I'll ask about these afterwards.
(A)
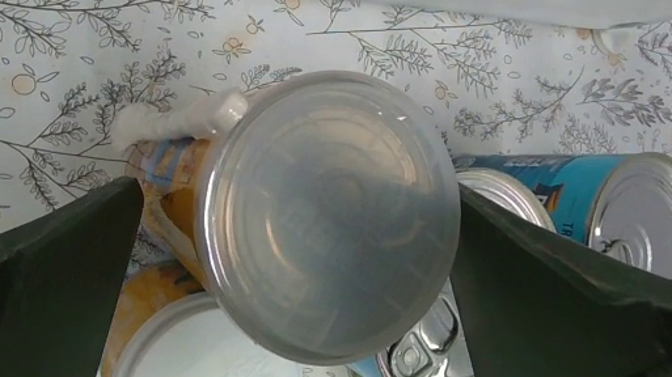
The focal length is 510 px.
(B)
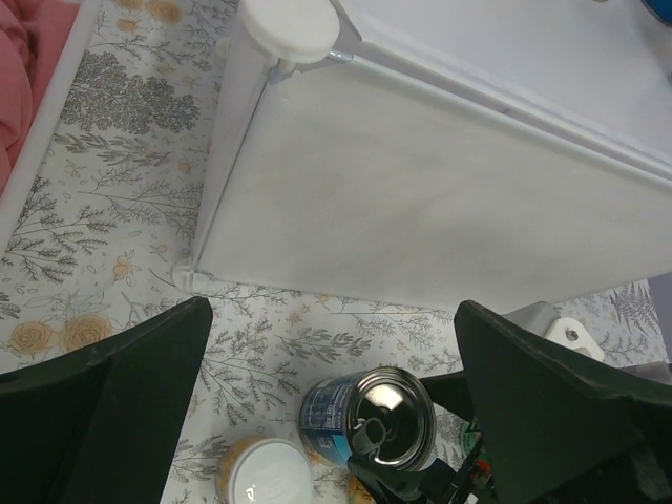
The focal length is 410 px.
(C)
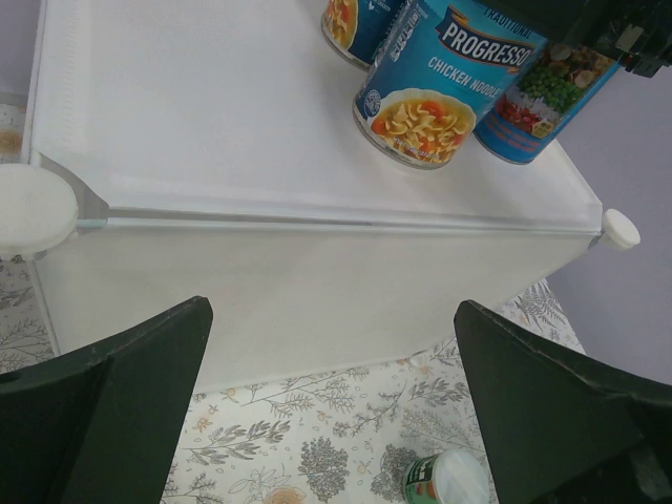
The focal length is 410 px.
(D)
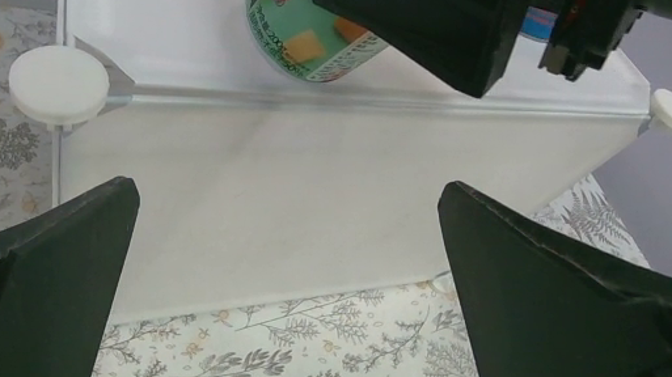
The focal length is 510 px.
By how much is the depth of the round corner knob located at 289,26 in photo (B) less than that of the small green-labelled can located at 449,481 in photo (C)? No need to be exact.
28 cm

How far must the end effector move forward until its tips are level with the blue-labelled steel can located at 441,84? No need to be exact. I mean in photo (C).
15 cm

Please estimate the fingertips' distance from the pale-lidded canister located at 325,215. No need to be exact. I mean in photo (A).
4 cm

